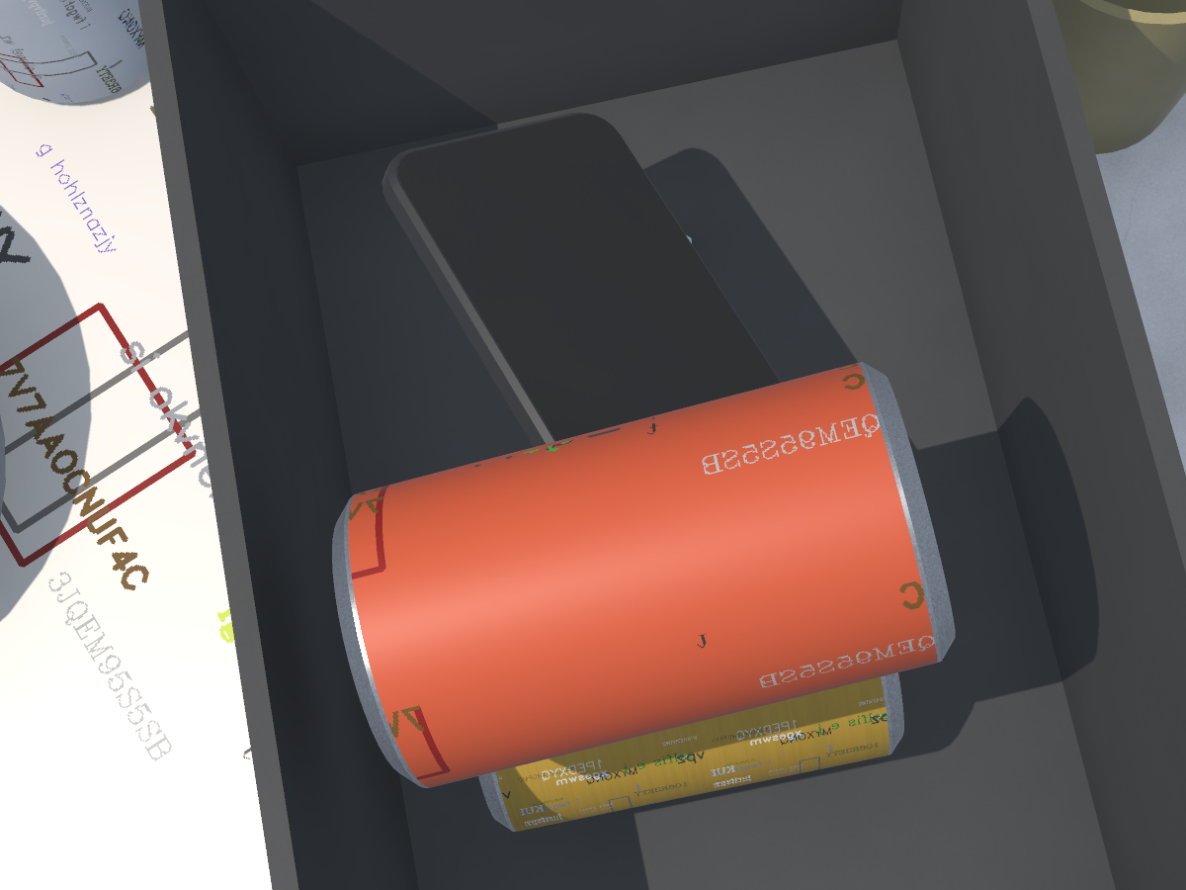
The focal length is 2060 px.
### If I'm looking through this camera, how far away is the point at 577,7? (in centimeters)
57.3

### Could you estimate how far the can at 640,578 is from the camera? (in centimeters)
41.3

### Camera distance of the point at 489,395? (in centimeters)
61.4

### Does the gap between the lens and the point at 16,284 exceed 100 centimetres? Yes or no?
no

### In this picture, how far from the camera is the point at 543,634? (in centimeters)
41.6

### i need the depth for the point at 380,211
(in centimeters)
63.2

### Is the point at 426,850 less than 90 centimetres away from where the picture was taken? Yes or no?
yes

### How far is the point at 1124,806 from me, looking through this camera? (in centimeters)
53.0

